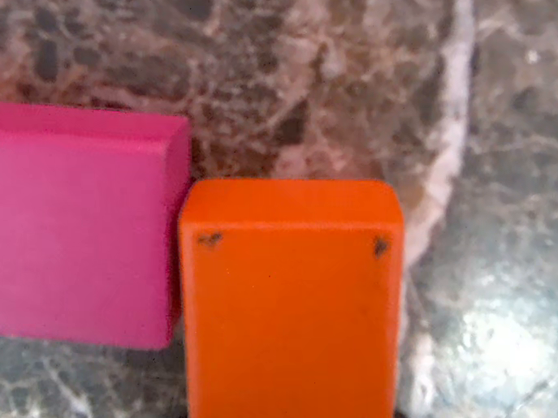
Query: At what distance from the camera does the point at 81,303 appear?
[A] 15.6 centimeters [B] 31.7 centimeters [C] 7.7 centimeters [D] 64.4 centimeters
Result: C
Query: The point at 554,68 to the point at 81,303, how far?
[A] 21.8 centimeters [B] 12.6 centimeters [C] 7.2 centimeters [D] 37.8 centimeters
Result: C
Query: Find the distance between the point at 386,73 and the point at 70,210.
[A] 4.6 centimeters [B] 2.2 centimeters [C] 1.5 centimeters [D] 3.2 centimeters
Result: A
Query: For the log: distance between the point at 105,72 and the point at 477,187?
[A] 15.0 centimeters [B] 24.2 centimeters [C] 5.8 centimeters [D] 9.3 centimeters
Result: C
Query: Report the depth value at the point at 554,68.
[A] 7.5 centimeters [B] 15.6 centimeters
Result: A
